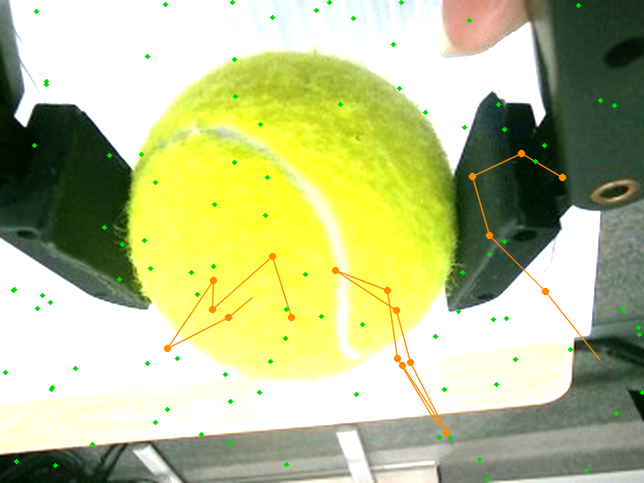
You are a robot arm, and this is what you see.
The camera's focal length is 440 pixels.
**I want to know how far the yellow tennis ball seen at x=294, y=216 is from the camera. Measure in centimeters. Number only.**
7.4

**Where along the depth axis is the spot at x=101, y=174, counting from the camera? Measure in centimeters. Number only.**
9.1

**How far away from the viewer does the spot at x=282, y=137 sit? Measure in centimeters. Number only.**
7.5

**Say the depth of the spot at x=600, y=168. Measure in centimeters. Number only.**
6.8

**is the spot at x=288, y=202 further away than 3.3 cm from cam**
yes

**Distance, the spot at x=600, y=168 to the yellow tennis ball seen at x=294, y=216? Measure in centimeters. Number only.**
4.9

